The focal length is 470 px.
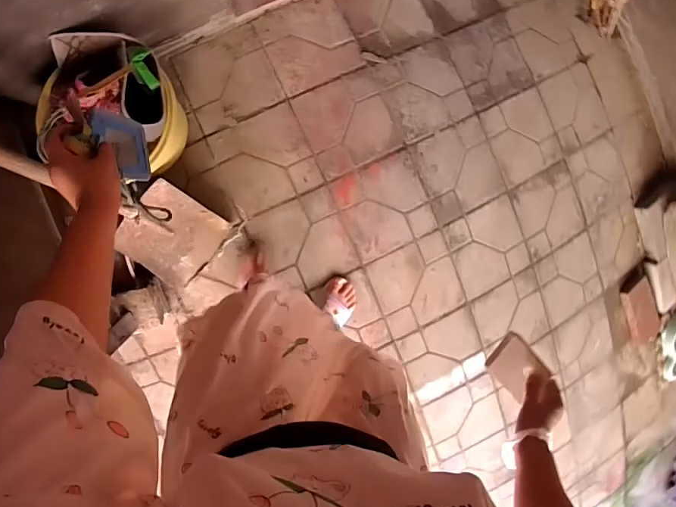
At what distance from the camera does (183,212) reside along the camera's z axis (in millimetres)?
1074

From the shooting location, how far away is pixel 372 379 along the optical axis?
0.707m

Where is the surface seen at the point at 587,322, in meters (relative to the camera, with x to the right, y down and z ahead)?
(0.860, 0.262, 1.414)

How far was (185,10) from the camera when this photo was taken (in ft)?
2.775

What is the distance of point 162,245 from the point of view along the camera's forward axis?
108.5 cm

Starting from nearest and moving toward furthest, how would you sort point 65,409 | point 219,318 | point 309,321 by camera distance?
point 65,409 → point 219,318 → point 309,321

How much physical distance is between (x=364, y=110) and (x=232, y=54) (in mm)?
376

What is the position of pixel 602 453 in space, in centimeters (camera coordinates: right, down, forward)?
(105.7, 80.1, 147.3)

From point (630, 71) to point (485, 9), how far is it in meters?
0.582

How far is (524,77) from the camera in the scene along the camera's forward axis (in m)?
1.248

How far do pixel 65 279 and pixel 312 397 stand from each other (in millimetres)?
390

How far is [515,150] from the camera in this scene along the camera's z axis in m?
1.282

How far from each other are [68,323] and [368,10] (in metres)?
1.113

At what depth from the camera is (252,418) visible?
0.570 m

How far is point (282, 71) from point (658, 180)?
1292 mm

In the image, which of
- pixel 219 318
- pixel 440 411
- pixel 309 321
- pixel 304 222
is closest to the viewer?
pixel 219 318

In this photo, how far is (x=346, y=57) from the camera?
115.6 cm

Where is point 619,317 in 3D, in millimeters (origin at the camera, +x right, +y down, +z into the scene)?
(1007, 260, 1421)

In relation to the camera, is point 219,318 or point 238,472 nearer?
point 238,472

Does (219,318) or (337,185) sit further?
(337,185)

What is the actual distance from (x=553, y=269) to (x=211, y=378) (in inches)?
44.96

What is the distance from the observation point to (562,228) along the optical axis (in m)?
1.340
